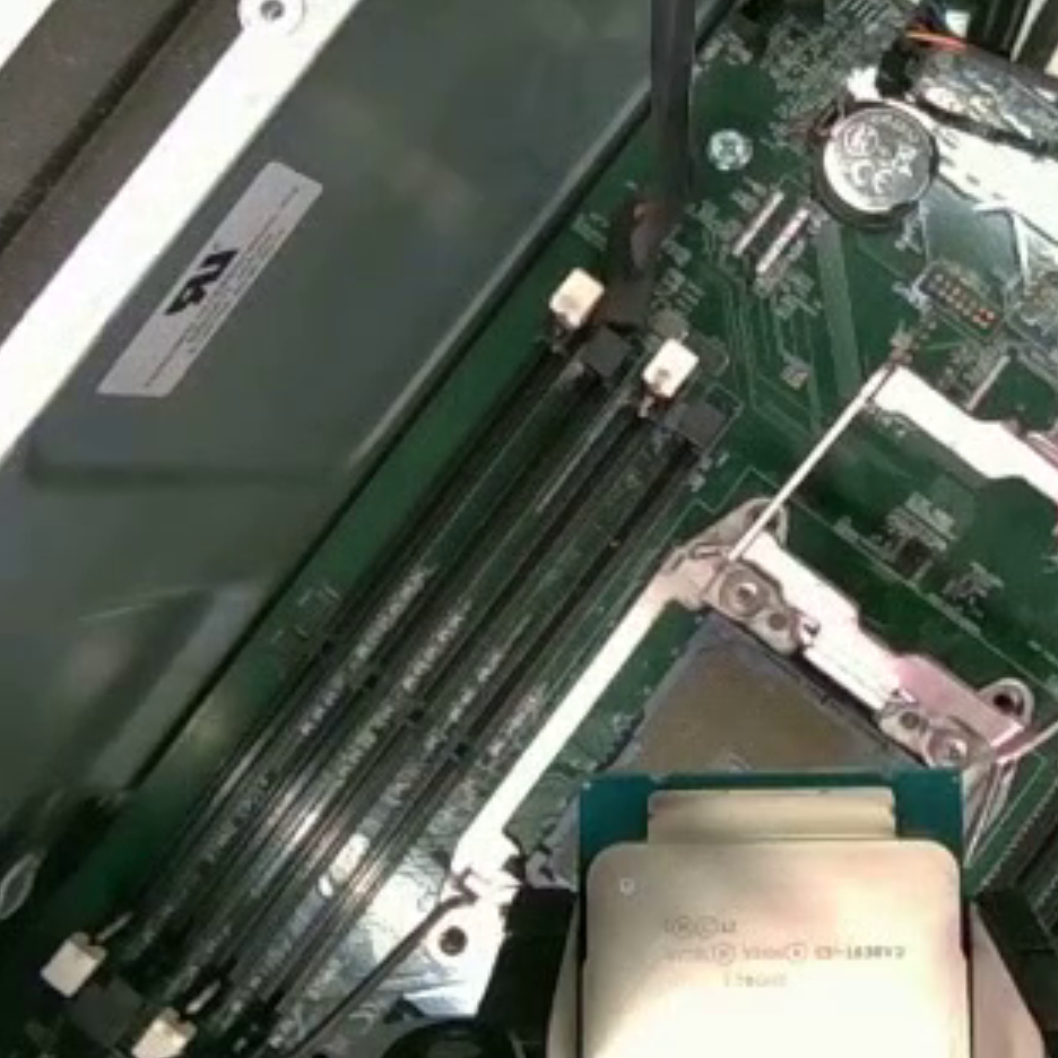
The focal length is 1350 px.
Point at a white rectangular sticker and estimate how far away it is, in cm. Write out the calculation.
Pixel: (249, 235)
Endpoints: (127, 395), (299, 173)
Size in pixels = √((299 - 127)² + (395 - 173)²) = 281 px
Actual size ≈ 3.0 cm
Depth = focal length × actual size / size in pixels = 1350 × 3.0 / 281 = 14.4 cm
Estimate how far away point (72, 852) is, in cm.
24.0
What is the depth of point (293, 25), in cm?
10.3
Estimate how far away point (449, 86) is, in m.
0.17
